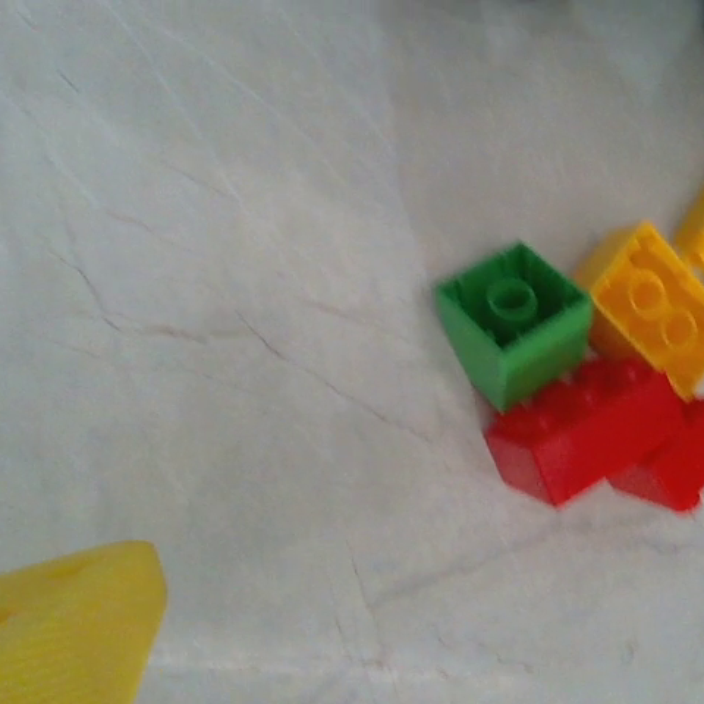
If a person looks straight into the lens, is the green brick at (515,319) on their right side relative to the yellow lego at (654,311)? -> Yes
Where should a robot be, left or right of the green brick at (515,319), to pull it away from the side edge of the picture it's nearest? -> Left
Which sideways error, left or right from the camera's view, does the gripper have when the red lego at (590,426) is the reference? -> Left
To set a cup down right next to the yellow lego at (654,311), which side of the image should it go on, left or right? -> Right
